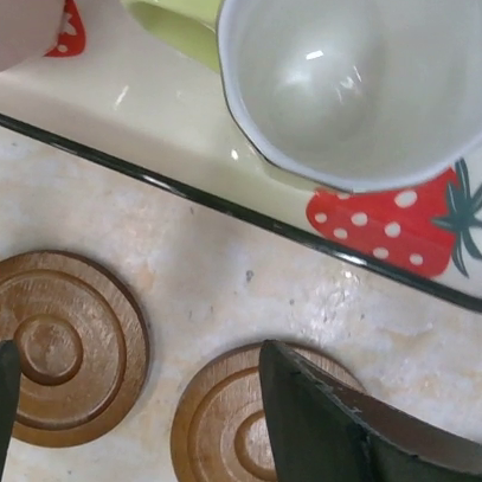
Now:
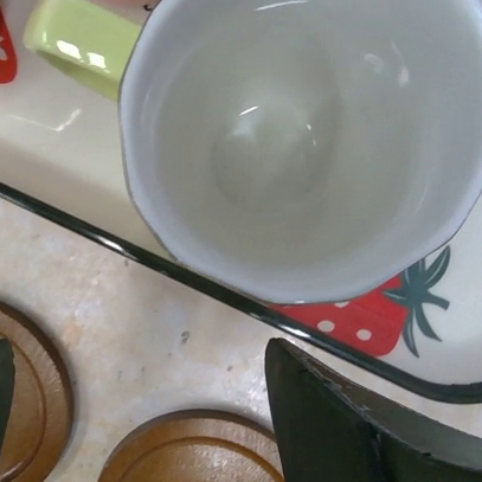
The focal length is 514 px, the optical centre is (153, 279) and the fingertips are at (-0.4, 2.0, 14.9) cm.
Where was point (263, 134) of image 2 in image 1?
[316, 80]
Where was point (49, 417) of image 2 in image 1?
[128, 356]
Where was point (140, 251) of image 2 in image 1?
[208, 197]
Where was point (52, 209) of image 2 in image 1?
[127, 163]
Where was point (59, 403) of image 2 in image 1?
[138, 342]
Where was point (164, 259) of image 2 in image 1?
[231, 203]
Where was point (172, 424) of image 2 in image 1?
[240, 358]
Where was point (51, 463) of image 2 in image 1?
[131, 401]
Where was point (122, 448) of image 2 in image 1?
[195, 382]
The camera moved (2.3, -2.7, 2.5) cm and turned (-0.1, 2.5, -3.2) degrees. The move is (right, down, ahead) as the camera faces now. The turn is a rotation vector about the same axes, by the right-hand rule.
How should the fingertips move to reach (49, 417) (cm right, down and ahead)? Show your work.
Match in image 1: (128, 356)
Lens distortion: small
With the camera's turn undone = (128, 356) rotated by (0.1, -2.5, 3.2) degrees = (101, 353)
Parallax in y = 353 - 417 = -64 px
Pixels from centre = 353 - 279 = 74 px
Depth = (focal length * move down - pixels from centre * move ahead) / parallax = (514 * (-2.7) - 74 * 2.5) / (-64) = (-1387.8 - 185) / (-64) = -1572.8 / (-64) = 24.6 cm
Right of the camera = (x - centre x) * depth / focal length = (49 - 153) * 24.6 / 514 = -5.0 cm
Down from the camera = (y - centre y) * depth / focal length = (417 - 279) * 24.6 / 514 = 6.6 cm
Offset = (right, down, depth) - fingertips = (-5.0, 6.6, 24.6) - (-0.4, 2.0, 14.9) = (-4.6, 4.6, 9.7) cm
Between the fingers? no
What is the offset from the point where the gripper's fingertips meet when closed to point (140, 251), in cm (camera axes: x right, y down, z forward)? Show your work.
Match in image 1: (208, 197)
Lens distortion: small
With the camera's turn undone = (208, 197) rotated by (0.1, -2.5, 3.2) degrees = (190, 199)
Parallax in y = 199 - 251 = -52 px
Pixels from centre = 199 - 279 = -80 px
Depth = (focal length * move down - pixels from centre * move ahead) / parallax = (514 * (-2.7) - (-80) * 2.5) / (-52) = (-1387.8 - (-200)) / (-52) = -1187.8 / (-52) = 22.8 cm
Right of the camera = (x - centre x) * depth / focal length = (140 - 153) * 22.8 / 514 = -0.6 cm
Down from the camera = (y - centre y) * depth / focal length = (251 - 279) * 22.8 / 514 = -1.2 cm
Offset = (right, down, depth) - fingertips = (-0.6, -1.2, 22.8) - (-0.4, 2.0, 14.9) = (-0.2, -3.2, 7.9) cm
Between the fingers? no
